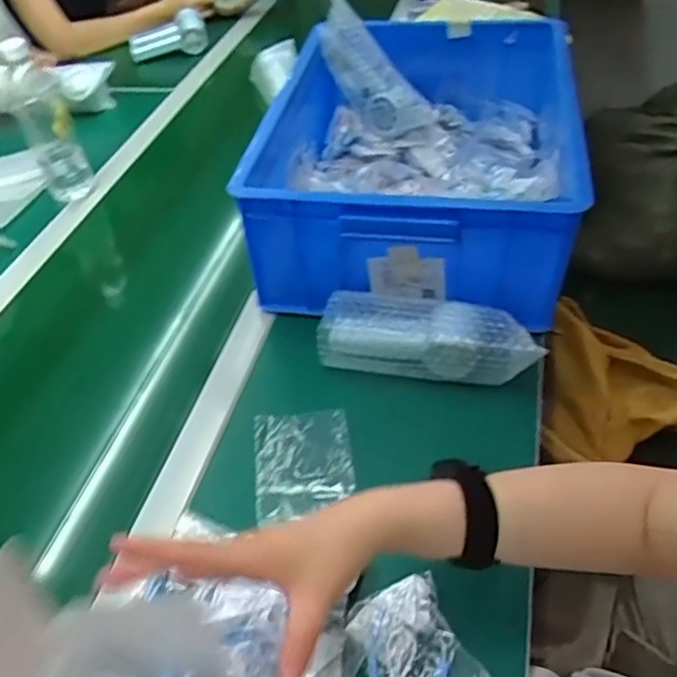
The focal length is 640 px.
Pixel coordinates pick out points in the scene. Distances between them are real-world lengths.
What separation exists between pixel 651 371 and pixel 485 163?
0.878 metres

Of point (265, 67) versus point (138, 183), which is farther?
point (138, 183)

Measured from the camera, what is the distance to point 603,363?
1513 millimetres

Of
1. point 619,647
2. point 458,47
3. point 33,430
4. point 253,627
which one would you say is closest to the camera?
point 253,627

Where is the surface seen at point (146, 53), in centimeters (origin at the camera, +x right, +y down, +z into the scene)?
(-39.1, -57.7, 130.3)

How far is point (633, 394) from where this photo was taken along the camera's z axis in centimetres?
147.0

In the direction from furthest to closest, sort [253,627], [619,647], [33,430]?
[33,430] > [619,647] > [253,627]

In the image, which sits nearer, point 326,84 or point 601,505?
point 601,505

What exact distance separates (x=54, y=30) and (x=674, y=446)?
162.0cm

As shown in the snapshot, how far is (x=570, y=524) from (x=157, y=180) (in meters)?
1.341

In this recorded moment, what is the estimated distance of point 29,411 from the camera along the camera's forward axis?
3.770 feet

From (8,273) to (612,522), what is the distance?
776mm

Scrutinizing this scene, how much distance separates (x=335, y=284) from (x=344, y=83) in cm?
37.8

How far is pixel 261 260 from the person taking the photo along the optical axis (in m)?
0.698

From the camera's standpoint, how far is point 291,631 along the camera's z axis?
329 millimetres

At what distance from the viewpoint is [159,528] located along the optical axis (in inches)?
40.73

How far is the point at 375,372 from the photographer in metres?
0.662

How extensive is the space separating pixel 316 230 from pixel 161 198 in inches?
39.97

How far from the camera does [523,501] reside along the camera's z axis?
0.410 metres

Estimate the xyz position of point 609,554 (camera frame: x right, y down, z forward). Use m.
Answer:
(0.172, 0.137, 0.408)

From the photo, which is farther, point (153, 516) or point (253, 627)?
point (153, 516)

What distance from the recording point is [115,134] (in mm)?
1205

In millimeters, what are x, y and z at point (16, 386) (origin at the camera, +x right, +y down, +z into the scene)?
(-578, 86, 1123)
